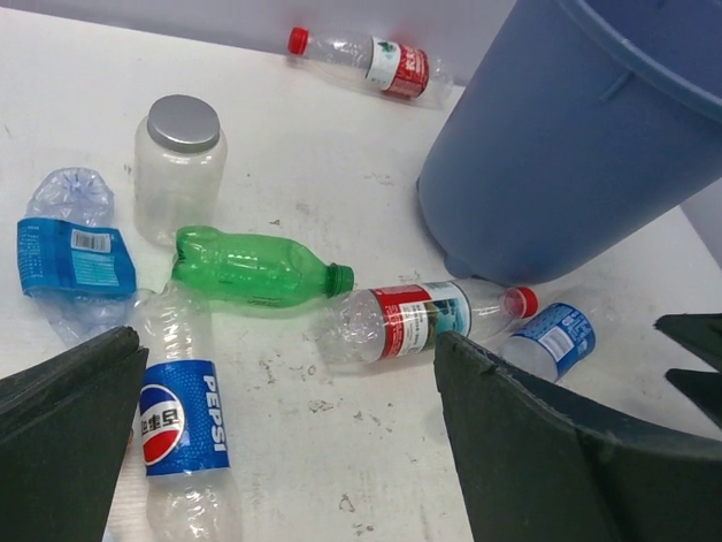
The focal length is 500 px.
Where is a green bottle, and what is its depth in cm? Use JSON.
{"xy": [253, 269], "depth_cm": 41.2}
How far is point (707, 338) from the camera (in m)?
0.383
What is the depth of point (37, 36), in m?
0.547
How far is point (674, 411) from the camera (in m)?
0.534
